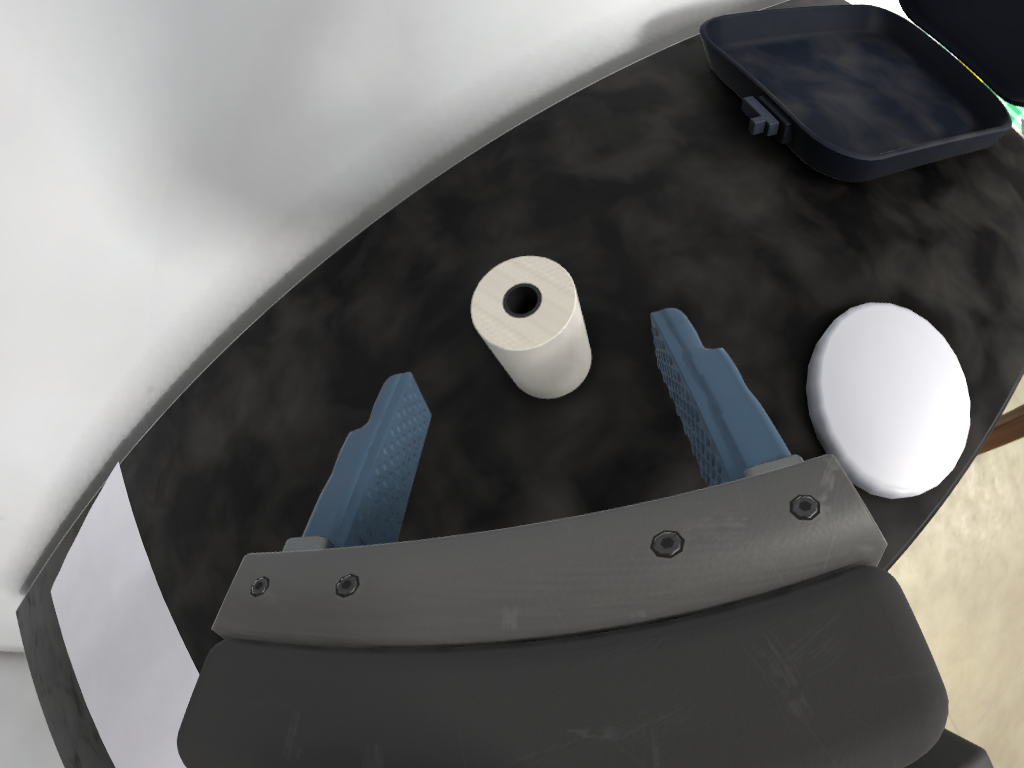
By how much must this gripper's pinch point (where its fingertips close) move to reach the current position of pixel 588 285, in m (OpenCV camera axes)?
(0.031, -0.044, 0.074)

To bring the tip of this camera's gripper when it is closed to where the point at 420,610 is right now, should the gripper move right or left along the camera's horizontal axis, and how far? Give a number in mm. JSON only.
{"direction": "left", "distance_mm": 20}

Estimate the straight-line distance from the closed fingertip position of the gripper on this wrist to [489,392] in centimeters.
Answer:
7.1

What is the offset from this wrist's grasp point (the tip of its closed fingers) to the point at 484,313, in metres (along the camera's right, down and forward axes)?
(-0.017, -0.020, 0.016)

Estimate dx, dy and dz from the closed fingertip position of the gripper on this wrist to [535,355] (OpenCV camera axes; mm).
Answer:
(1, -5, 13)

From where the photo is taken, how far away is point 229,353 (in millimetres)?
282

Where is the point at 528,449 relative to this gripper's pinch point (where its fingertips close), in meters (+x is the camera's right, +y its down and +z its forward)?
(0.000, 0.035, 0.054)

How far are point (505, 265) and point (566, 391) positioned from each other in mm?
65

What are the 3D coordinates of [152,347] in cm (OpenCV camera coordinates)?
(-26.6, -2.7, 27.2)

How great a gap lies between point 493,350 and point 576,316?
0.034 m

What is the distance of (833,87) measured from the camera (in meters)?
0.230

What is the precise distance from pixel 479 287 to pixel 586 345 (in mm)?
53

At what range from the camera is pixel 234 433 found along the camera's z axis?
0.258 meters

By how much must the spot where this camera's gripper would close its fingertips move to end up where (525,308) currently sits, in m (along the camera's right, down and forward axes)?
(-0.002, -0.025, 0.031)

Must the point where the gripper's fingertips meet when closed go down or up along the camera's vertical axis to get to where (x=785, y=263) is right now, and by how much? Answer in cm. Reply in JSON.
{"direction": "up", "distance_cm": 5.6}

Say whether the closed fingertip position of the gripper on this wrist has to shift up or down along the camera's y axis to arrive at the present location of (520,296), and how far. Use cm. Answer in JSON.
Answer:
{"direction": "up", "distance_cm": 2.8}

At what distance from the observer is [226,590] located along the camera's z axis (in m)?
0.223

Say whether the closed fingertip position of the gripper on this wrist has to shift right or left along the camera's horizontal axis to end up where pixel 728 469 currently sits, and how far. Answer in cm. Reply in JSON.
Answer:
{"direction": "right", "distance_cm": 3.4}

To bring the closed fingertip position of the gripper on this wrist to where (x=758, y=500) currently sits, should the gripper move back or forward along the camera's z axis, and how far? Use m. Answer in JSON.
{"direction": "back", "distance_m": 0.095}

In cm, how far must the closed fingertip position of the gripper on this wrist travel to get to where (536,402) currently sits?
6.2
